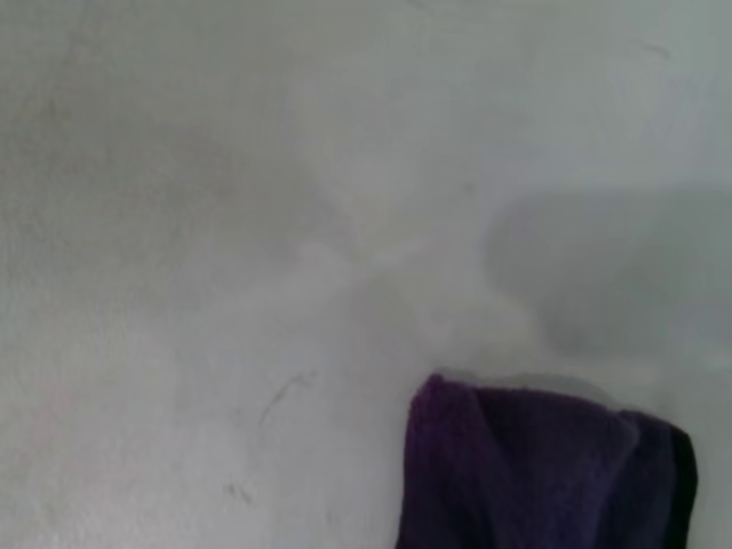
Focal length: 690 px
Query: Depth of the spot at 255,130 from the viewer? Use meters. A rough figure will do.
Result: approx. 0.22 m
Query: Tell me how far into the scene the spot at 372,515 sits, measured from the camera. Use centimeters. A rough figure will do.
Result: approx. 21 cm
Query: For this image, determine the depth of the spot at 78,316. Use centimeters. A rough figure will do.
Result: approx. 21 cm
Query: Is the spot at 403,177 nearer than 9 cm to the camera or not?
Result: no
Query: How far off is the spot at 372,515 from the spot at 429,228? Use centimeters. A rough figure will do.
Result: approx. 9 cm
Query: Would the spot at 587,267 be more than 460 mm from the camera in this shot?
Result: no
